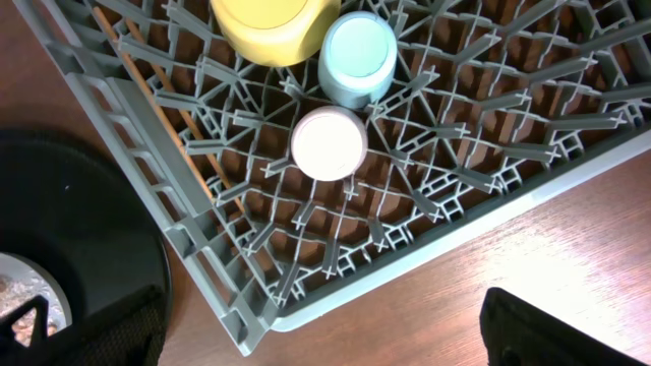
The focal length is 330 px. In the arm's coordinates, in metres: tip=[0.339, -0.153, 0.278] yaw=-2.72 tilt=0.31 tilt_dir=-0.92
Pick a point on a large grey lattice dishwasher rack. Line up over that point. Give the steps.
Large grey lattice dishwasher rack: at (498, 125)
Where the gripper would land: (342, 183)
Error right in the picture ≈ 0.166 m
Error up in the picture ≈ 0.062 m
Picture right, in the arm's axes = (cos(yaw), sin(yaw)) = (cos(-2.72), sin(-2.72)) = (-0.912, -0.409)
Picture up, in the arm's axes = (-sin(yaw), cos(yaw)) = (0.409, -0.912)
Move = error right × picture right + error up × picture up = 0.166 × (-0.912, -0.409) + 0.062 × (0.409, -0.912) = (-0.126, -0.124) m
Goal = tip + move = (0.339, -0.153) + (-0.126, -0.124) = (0.213, -0.277) m
Length of the move = √((-0.126)² + (-0.124)²) = 0.177 m
Already lined up (within 0.02 m)? 0.177 ≥ 0.02, so no
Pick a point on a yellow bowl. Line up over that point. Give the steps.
Yellow bowl: at (275, 29)
Where the gripper would land: (342, 183)
Error right in the picture ≈ -0.055 m
Error up in the picture ≈ 0.136 m
Picture right, in the arm's axes = (cos(yaw), sin(yaw)) = (cos(-2.72), sin(-2.72)) = (-0.912, -0.409)
Picture up, in the arm's axes = (-sin(yaw), cos(yaw)) = (0.409, -0.912)
Move = error right × picture right + error up × picture up = -0.055 × (-0.912, -0.409) + 0.136 × (0.409, -0.912) = (0.106, -0.102) m
Goal = tip + move = (0.339, -0.153) + (0.106, -0.102) = (0.445, -0.255) m
Length of the move = √(0.106² + (-0.102)²) = 0.147 m
Already lined up (within 0.02 m)? 0.147 ≥ 0.02, so no
